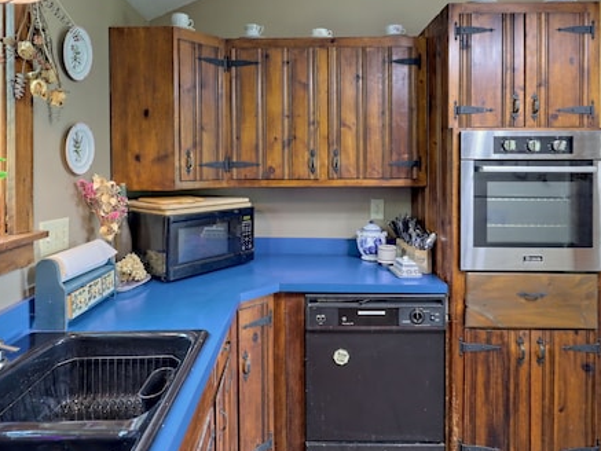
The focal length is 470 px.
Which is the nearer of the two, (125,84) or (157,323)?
(157,323)

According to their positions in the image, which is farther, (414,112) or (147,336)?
(414,112)

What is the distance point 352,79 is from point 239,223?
933 millimetres

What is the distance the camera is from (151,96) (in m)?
2.18

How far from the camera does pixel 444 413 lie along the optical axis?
2.13 metres

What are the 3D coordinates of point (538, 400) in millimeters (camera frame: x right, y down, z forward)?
(1044, 768, 2113)

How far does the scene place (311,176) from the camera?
2432 mm

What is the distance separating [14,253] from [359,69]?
1737 mm

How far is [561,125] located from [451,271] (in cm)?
79

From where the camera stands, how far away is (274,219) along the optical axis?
9.18ft

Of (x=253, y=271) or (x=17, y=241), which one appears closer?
(x=17, y=241)

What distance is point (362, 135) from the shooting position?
239 cm

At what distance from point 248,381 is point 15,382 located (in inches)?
40.0

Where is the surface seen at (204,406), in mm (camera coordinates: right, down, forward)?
(-263, 493, 1302)

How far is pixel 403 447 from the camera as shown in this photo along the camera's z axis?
84.0 inches

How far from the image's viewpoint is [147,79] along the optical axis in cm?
217

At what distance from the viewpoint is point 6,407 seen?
3.68 feet

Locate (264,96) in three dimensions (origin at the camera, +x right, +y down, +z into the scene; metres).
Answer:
(-0.18, -0.66, 2.40)

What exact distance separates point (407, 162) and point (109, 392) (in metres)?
1.70

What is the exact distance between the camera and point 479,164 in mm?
2053

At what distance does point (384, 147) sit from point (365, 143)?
10cm
